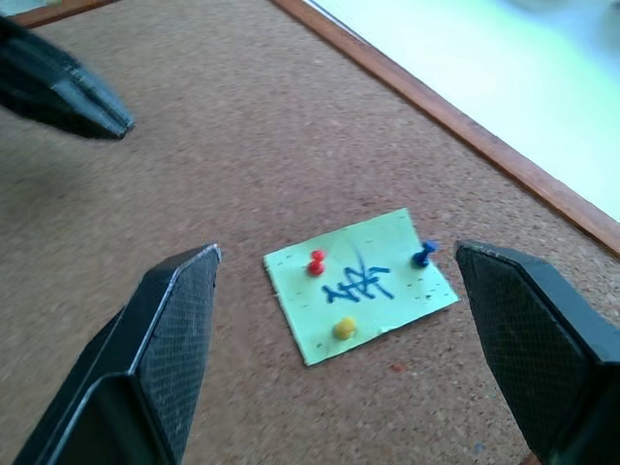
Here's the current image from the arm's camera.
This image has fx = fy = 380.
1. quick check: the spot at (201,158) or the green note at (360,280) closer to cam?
green note at (360,280)
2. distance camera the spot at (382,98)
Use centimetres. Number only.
23.8
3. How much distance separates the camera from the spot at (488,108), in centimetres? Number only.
22.9
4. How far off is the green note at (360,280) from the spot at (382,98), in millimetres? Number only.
126
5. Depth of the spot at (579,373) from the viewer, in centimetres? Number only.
5.9
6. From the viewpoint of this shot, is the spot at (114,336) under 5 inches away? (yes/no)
yes
